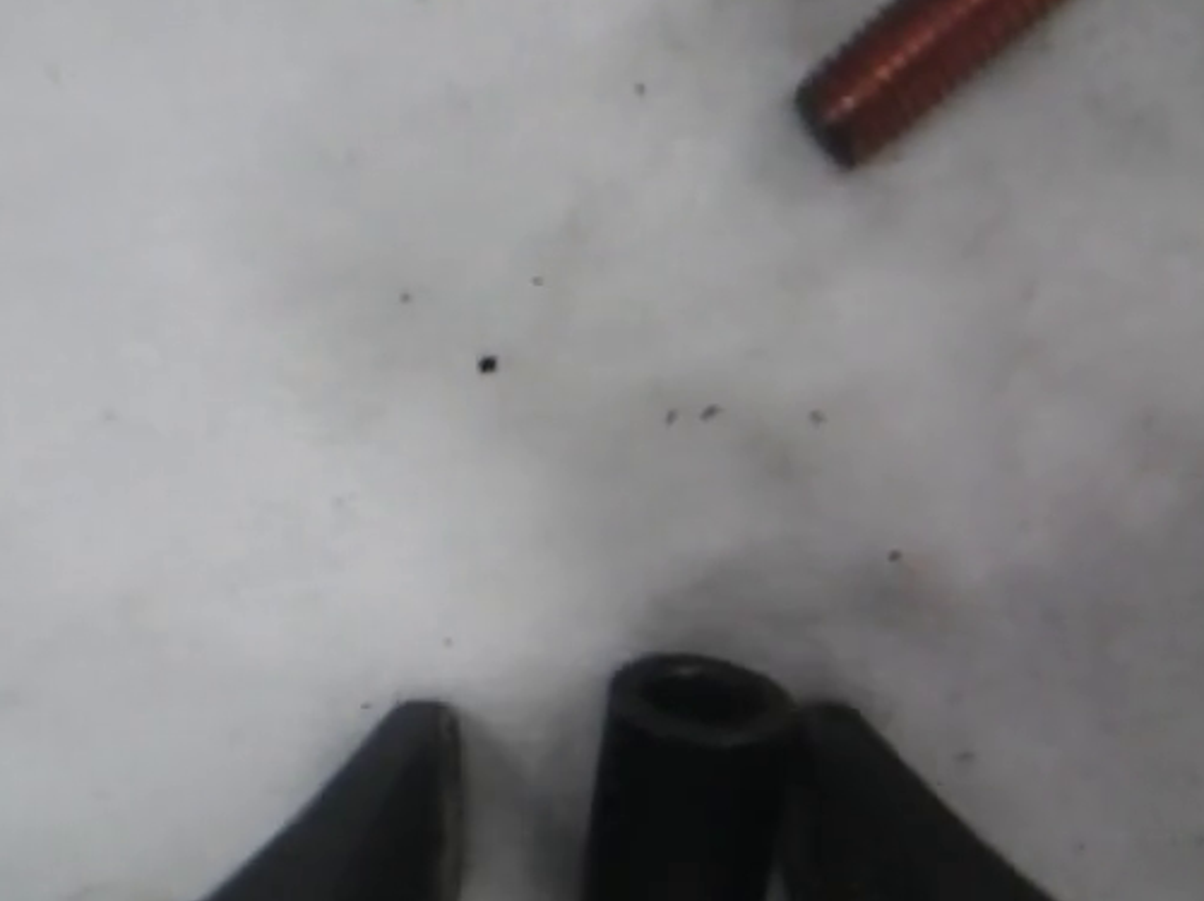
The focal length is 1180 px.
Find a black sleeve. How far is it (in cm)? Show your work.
Position in the image: (678, 890)
Edges: (584, 847), (769, 874)
Size in pixels = sqrt((769 - 584)**2 + (874 - 847)**2) = 187 px
Actual size ~ 1.7 cm
Distance = focal length * actual size / size in pixels = 1180 * 1.7 / 187 = 10.7 cm
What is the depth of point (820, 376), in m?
0.108
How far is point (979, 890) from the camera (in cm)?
8.3
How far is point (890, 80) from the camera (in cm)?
9.4
